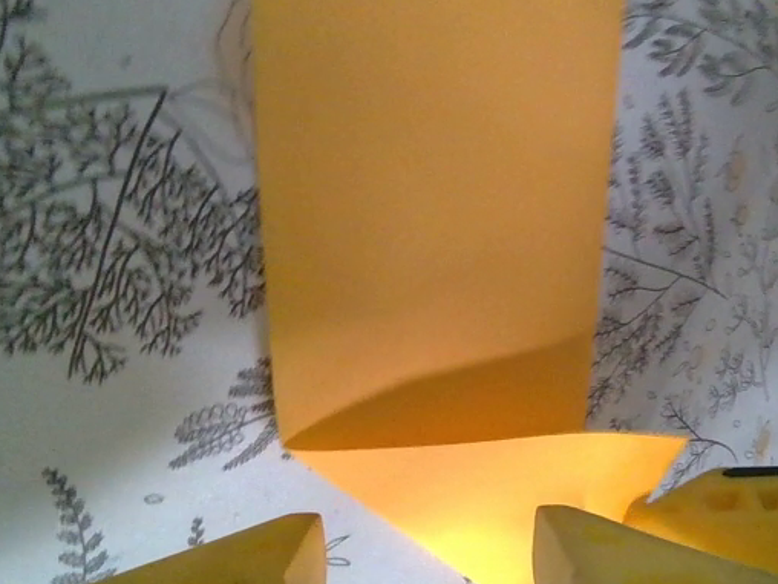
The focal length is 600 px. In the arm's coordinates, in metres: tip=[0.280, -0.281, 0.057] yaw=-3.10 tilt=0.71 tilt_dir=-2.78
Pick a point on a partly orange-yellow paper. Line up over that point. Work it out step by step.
Partly orange-yellow paper: pixel (435, 95)
Going straight down, the gripper lands at: (305, 449)
Offset right in the image ≈ 0.034 m
Offset up in the image ≈ 0.072 m
Image right, in the arm's axes = (cos(yaw), sin(yaw)) = (cos(-3.10), sin(-3.10)) = (-0.999, -0.042)
Image up, in the arm's axes = (-sin(yaw), cos(yaw)) = (0.042, -0.999)
Move = offset right * image right + offset up * image up = 0.034 * (-0.999, -0.042) + 0.072 * (0.042, -0.999) = (-0.031, -0.073) m
Goal = tip + move = (0.280, -0.281) + (-0.031, -0.073) = (0.249, -0.354) m
Distance to move = sqrt((-0.031)^2 + (-0.073)^2) = 0.079 m
Already lined up (within 0.02 m)? 0.079 >= 0.02, so no
